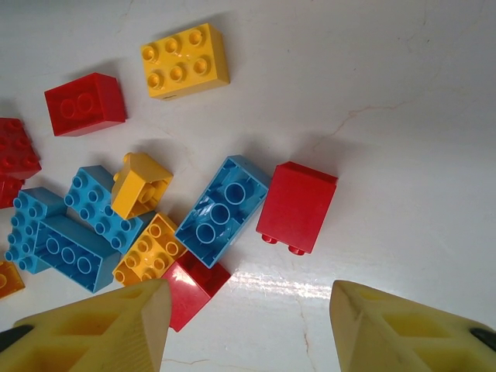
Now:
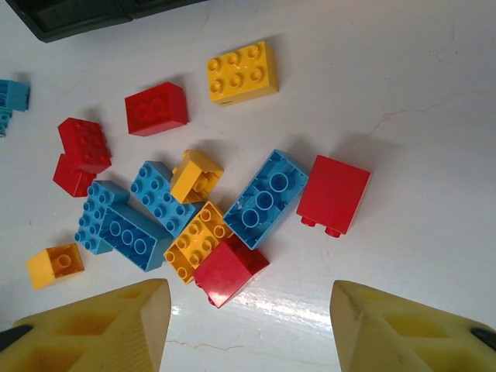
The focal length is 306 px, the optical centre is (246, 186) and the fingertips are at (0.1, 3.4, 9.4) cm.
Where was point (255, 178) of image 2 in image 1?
[208, 189]
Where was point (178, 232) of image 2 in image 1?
[126, 248]
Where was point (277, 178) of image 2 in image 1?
[232, 188]
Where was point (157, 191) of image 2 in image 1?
[97, 203]
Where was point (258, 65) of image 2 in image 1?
[203, 54]
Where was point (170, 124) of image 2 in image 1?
[104, 123]
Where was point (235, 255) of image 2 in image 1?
[190, 275]
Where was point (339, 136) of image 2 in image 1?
[300, 137]
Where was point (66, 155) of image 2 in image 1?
out of view
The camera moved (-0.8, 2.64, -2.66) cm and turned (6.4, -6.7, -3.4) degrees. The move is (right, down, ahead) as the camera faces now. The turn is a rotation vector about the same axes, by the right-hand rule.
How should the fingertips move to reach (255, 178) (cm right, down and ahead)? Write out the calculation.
Same point in image 1: (208, 189)
Lens distortion: small
Without the rotation = (208, 189) rotated by (-6.4, 6.7, 3.4) degrees = (243, 222)
Disparity in y = 222 − 178 = 44 px
Pixels from centre = 222 − 186 = 36 px
Depth = (focal length × move down − pixels from centre × move ahead) ÷ disparity = (306 × 2.64 − 36 × (-2.66)) ÷ 44 = (807.84 − (-95.76)) ÷ 44 = 903.6 ÷ 44 = 20.5 cm
Right of the camera = (x − centre x) × depth ÷ focal length = (255 − 246) × 20.5 ÷ 306 = 0.6 cm
Down from the camera = (y − centre y) × depth ÷ focal length = (178 − 186) × 20.5 ÷ 306 = -0.5 cm
Offset = (right, down, depth) − fingertips = (0.6, -0.5, 20.5) − (0.1, 3.4, 9.4) = (0.5, -3.9, 11.1) cm
Between the fingers? no
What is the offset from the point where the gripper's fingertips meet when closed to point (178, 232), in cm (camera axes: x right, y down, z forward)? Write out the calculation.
Same point in image 1: (126, 248)
Lens distortion: small
Without the rotation = (126, 248) rotated by (-6.4, 6.7, 3.4) degrees = (159, 275)
Disparity in y = 275 − 232 = 43 px
Pixels from centre = 275 − 186 = 89 px
Depth = (focal length × move down − pixels from centre × move ahead) ÷ disparity = (306 × 2.64 − 89 × (-2.66)) ÷ 43 = (807.84 − (-236.74)) ÷ 43 = 1044.58 ÷ 43 = 24.3 cm
Right of the camera = (x − centre x) × depth ÷ focal length = (178 − 246) × 24.3 ÷ 306 = -5.4 cm
Down from the camera = (y − centre y) × depth ÷ focal length = (232 − 186) × 24.3 ÷ 306 = 3.7 cm
Offset = (right, down, depth) − fingertips = (-5.4, 3.7, 24.3) − (0.1, 3.4, 9.4) = (-5.5, 0.3, 14.9) cm
Between the fingers? no
